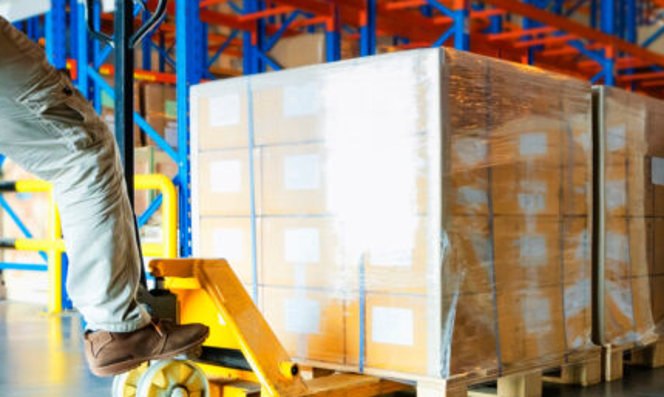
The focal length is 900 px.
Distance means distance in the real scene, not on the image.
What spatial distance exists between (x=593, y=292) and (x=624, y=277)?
222mm

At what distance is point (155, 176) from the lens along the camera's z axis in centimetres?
601

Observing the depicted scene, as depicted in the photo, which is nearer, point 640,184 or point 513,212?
point 513,212

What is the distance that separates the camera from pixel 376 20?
341 inches

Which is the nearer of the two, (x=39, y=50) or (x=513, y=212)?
(x=39, y=50)

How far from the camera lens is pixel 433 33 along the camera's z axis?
9.43 metres

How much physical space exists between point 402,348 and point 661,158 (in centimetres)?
218

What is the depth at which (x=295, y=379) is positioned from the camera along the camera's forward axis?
3.10 m

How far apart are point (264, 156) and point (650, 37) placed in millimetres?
9341

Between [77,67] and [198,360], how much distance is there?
4.18 meters

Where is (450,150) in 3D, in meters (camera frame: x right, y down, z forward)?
(0.44, -0.18, 3.29)

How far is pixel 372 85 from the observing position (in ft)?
11.4

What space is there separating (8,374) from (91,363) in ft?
6.53

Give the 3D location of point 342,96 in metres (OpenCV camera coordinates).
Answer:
(0.04, -0.40, 3.56)

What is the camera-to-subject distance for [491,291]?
3.46 meters

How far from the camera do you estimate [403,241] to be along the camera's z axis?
3365 millimetres

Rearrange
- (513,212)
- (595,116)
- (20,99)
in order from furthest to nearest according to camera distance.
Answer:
(595,116) > (513,212) > (20,99)

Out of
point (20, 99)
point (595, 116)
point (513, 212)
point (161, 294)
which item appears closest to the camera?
point (20, 99)

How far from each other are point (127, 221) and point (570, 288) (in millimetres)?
2130

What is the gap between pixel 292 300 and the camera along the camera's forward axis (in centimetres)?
377

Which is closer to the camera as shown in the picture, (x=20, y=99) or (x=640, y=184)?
(x=20, y=99)

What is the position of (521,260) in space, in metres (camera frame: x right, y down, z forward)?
(0.77, 0.25, 3.63)

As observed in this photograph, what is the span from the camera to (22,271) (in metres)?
7.96
